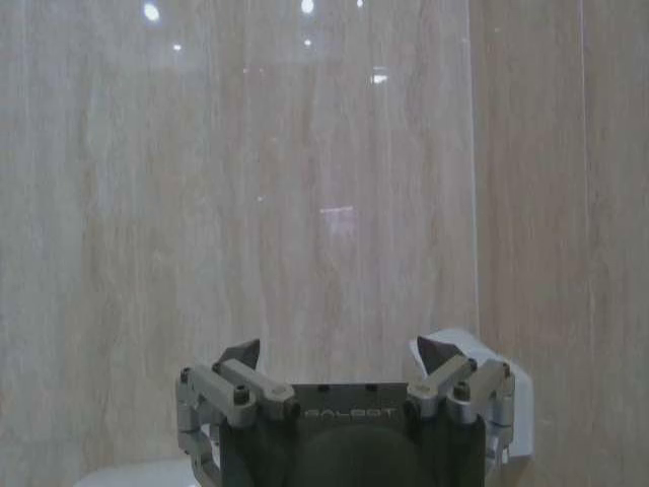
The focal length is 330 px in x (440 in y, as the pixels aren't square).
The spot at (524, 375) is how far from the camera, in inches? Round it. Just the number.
17
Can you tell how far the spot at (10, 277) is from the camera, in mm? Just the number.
561
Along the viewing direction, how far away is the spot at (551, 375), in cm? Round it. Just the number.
41
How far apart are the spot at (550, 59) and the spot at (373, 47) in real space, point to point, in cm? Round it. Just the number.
28
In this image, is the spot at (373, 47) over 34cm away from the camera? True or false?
true
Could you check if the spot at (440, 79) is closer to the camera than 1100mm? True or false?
true
